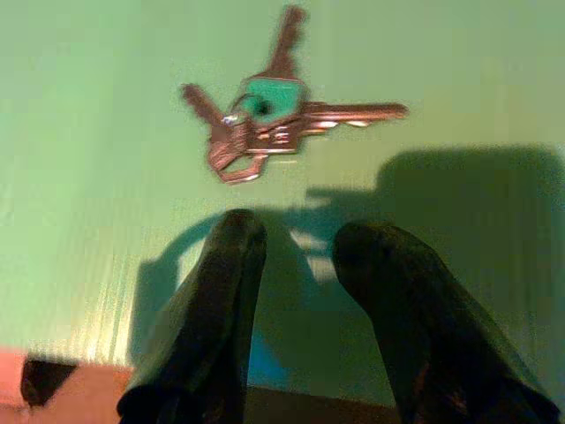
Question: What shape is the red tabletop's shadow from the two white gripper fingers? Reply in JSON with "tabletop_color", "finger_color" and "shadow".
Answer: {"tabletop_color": "green, not red", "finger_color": "dark, not white", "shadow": "a broad, claw-like shape"}

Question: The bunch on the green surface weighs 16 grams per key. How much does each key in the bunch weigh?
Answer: 16 grams

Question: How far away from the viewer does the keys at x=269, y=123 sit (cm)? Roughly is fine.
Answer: 12 cm.

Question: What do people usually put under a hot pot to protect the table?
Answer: A trivet

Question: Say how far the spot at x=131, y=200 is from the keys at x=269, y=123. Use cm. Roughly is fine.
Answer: 6 cm.

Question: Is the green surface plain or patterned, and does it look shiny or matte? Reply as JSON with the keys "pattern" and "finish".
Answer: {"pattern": "plain", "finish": "shiny"}

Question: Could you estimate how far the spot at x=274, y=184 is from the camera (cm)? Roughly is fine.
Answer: 12 cm.

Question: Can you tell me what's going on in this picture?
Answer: Two dark gripper fingers reach over a shiny green surface towards a small bunch of metal keys, casting a large shadow in front of them.

